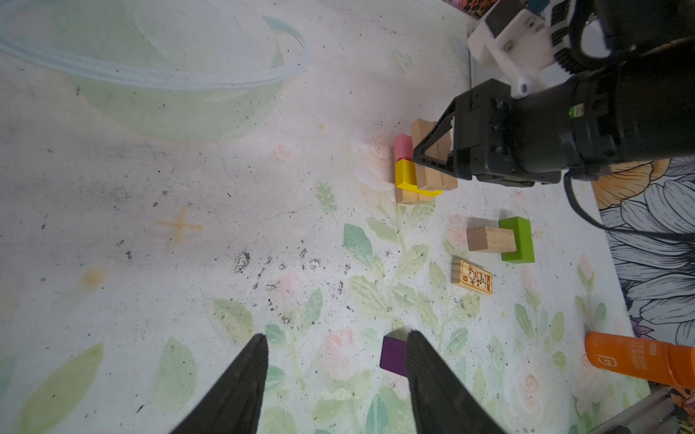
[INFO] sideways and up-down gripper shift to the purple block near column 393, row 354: 59 millimetres to the right and 154 millimetres down
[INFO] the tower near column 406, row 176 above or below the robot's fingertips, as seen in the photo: above
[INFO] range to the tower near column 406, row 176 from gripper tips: 230 millimetres
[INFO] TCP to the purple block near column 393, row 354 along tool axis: 102 millimetres
